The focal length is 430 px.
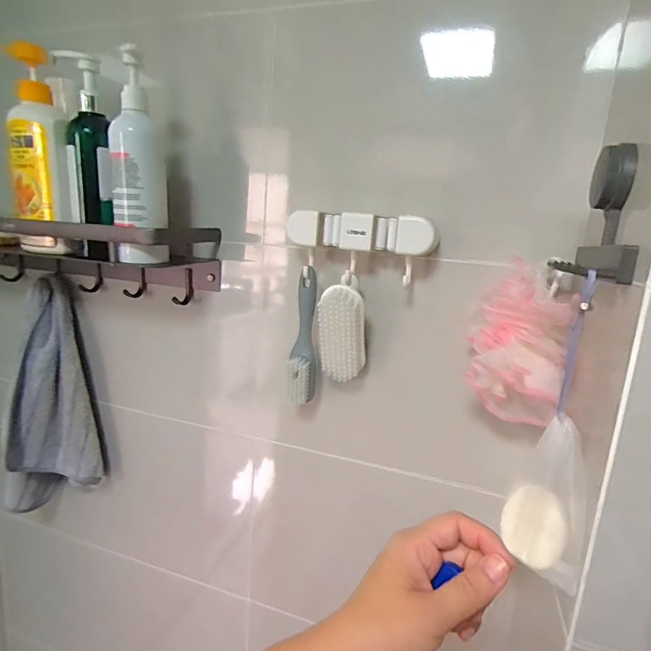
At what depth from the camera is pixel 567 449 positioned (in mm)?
371

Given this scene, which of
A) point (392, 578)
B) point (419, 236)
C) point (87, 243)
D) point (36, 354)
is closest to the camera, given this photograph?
point (392, 578)

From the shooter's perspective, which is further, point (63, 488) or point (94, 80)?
point (63, 488)

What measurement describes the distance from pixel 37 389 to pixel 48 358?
0.055m

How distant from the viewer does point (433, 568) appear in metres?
0.273

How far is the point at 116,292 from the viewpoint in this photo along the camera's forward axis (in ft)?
2.327

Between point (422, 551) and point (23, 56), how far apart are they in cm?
68.0

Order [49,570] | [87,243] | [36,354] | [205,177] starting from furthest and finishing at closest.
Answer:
[49,570]
[36,354]
[205,177]
[87,243]

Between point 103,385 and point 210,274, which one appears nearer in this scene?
point 210,274

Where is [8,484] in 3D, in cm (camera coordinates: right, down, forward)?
(-52.9, 26.5, 71.8)

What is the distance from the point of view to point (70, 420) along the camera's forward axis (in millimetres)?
720

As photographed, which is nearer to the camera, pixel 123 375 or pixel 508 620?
pixel 508 620

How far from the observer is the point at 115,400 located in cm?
78.2

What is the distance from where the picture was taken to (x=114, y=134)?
50.2 cm

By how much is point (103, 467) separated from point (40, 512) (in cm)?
18.8

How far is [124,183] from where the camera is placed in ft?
1.725

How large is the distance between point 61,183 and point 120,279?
0.616 feet

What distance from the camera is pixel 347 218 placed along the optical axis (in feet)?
1.697

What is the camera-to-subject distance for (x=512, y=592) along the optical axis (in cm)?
60.0

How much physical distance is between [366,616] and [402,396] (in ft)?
1.245

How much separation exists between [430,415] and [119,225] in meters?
0.483

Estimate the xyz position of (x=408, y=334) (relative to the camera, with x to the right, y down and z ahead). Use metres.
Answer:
(0.113, 0.012, 0.585)

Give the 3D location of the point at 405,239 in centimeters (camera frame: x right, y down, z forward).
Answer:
(9.3, -10.0, 50.3)
